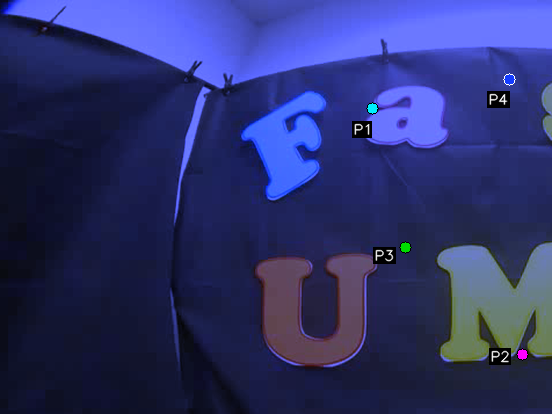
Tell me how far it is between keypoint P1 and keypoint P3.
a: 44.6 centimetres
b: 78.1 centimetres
a
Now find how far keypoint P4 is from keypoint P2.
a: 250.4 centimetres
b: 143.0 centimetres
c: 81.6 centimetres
c
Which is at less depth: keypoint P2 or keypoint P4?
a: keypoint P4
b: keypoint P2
b
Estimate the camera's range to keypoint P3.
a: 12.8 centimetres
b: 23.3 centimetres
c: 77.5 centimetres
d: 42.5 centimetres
c
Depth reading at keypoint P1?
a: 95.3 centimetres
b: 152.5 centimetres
a
